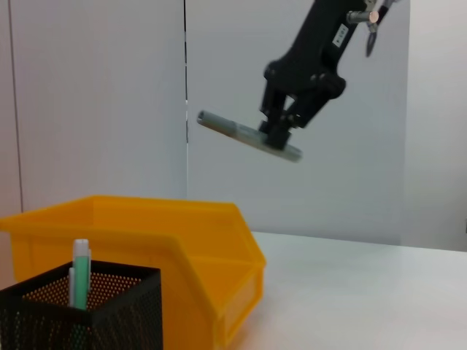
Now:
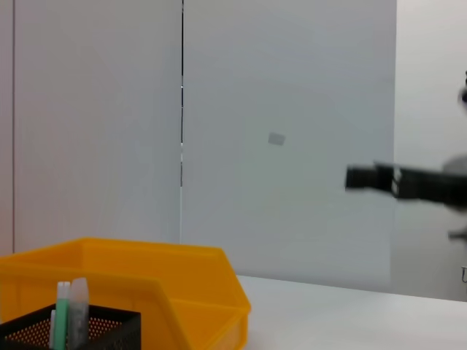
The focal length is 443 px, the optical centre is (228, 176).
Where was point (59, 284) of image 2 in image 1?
[76, 241]
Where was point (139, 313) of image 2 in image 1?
[158, 270]
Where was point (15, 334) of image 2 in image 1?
[33, 293]
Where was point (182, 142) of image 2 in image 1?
[186, 99]
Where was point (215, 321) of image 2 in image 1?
[231, 276]
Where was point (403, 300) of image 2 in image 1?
[415, 252]
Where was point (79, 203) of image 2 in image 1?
[85, 161]
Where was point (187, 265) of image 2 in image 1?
[201, 220]
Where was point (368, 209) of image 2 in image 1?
[380, 162]
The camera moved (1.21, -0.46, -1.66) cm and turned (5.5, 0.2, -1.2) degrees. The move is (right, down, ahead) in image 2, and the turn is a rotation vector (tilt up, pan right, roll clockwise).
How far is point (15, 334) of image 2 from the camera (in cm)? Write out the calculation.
In image 1: (33, 293)
Lens distortion: small
With the camera's turn undone = (33, 293) rotated by (-5.5, -0.2, 1.2) degrees = (22, 336)
Parallax in x = 22 - 15 = 7 px, too small to triangulate
Estimated depth ≈ 29.3 cm
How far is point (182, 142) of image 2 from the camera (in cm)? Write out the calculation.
In image 1: (186, 99)
Lens distortion: small
With the camera's turn undone = (186, 99) rotated by (-5.5, -0.2, 1.2) degrees = (186, 141)
Parallax in x = 186 - 182 = 4 px, too small to triangulate
Estimated depth ≈ 87.8 cm
